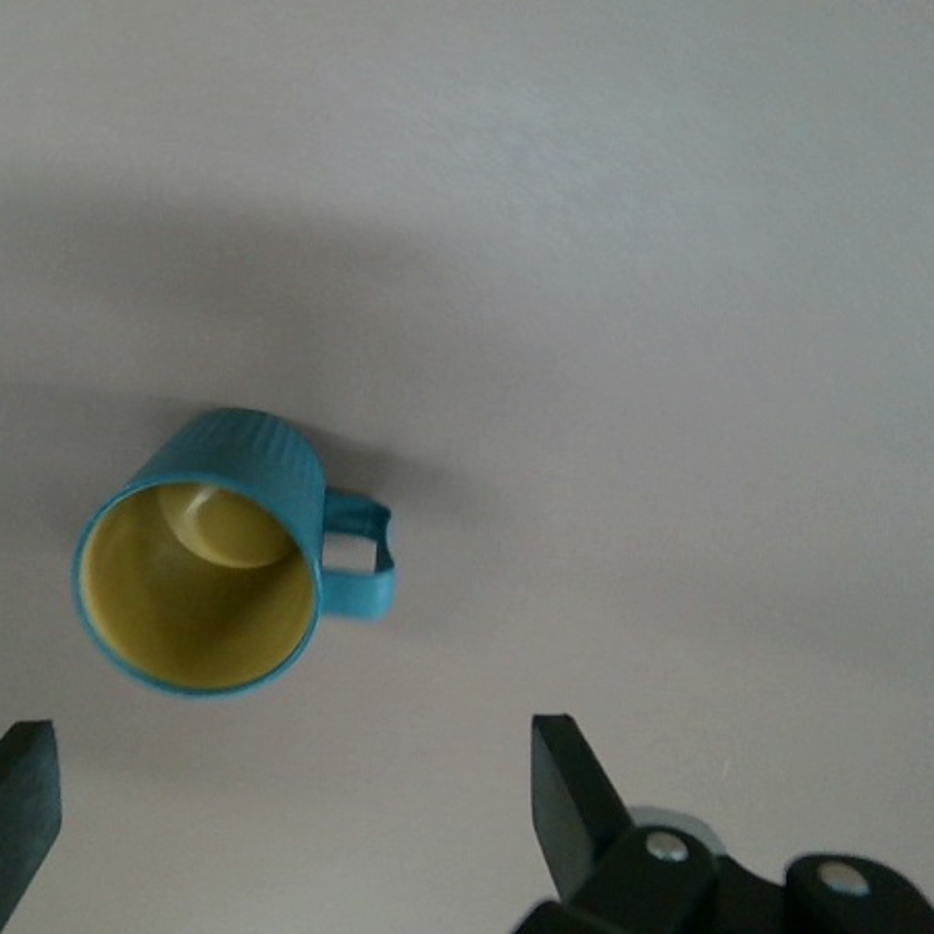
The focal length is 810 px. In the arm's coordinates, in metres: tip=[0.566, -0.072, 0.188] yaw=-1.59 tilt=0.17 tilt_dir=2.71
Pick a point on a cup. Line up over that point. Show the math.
Cup: at (209, 560)
Going straight down, the gripper lands at: (348, 459)
Gap right in the picture ~ -0.062 m
Gap up in the picture ~ -0.045 m
Picture right, in the arm's axes = (cos(yaw), sin(yaw)) = (cos(-1.59), sin(-1.59)) = (-0.019, -1.000)
Picture up, in the arm's axes = (-sin(yaw), cos(yaw)) = (1.000, -0.019)
Move = gap right * picture right + gap up * picture up = -0.062 * (-0.019, -1.000) + (-0.045) * (1.000, -0.019) = (-0.044, 0.063) m
Target = tip + move = (0.566, -0.072) + (-0.044, 0.063) = (0.522, -0.009) m
Length of the move = sqrt((-0.044)**2 + 0.063**2) = 0.077 m
Lined up before the move (within 0.02 m)? 0.077 >= 0.02, so no
